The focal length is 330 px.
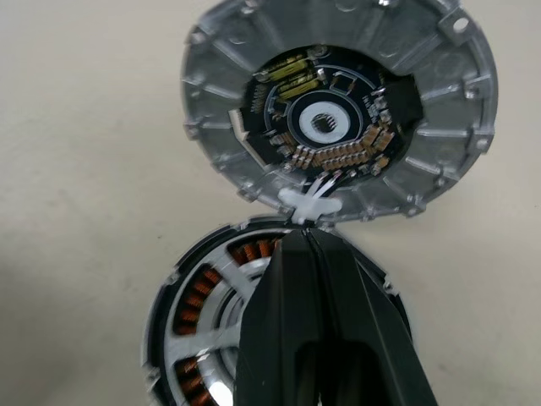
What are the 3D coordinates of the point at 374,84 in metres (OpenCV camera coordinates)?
(0.030, -0.035, 0.096)

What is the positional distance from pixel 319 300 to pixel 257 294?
0.045ft

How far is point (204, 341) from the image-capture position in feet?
0.389

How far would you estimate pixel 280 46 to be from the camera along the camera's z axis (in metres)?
0.091

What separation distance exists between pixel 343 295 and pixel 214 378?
0.071m

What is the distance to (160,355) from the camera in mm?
114

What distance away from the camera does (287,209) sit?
136mm

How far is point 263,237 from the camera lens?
0.458ft

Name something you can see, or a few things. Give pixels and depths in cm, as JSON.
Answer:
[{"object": "lid", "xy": [338, 110], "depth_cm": 10.5}, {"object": "white connector", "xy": [310, 205], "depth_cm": 13.1}]

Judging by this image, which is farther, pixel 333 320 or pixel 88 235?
pixel 88 235

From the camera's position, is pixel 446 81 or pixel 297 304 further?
pixel 446 81

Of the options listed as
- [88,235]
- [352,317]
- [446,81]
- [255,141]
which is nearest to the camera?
[352,317]

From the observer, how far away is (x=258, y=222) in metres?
0.140

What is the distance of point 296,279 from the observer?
0.068m

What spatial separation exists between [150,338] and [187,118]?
0.076 metres

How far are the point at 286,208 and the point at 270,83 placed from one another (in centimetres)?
5.2

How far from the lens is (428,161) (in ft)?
0.348

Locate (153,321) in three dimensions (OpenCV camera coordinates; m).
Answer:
(-0.040, 0.041, 0.117)
